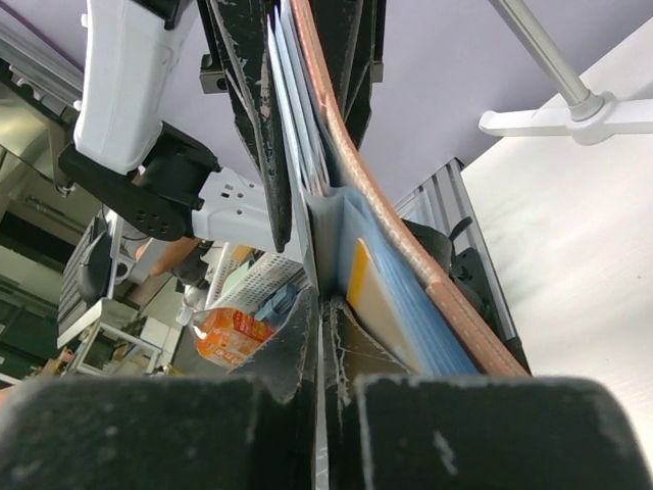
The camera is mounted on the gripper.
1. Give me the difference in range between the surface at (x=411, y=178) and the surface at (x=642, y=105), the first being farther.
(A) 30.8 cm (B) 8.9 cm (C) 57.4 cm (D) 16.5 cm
A
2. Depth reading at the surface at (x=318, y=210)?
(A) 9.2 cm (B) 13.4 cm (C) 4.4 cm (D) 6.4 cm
A
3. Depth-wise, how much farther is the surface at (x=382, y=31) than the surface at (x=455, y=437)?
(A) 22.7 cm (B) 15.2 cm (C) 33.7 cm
B
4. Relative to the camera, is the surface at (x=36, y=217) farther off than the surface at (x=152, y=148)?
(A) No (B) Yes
B
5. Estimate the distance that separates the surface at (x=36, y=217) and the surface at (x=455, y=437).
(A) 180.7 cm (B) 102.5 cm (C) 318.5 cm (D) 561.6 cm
D
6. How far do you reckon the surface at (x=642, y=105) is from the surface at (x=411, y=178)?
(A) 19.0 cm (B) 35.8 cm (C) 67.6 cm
B
